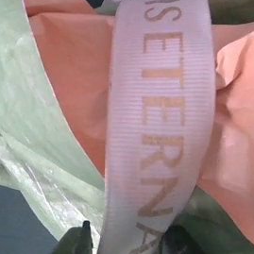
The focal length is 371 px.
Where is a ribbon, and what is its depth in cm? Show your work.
Position in the image: (158, 124)
Edge pixels: (105, 142), (206, 150)
Span in pixels = √((206 - 105)² + (150 - 142)²) = 101 px
True span ≈ 2.1 cm
Depth = focal length · true span / span in pixels = 371 · 2.1 / 101 = 7.7 cm
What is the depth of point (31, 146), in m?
0.095
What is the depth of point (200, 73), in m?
0.074
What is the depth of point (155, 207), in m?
0.078
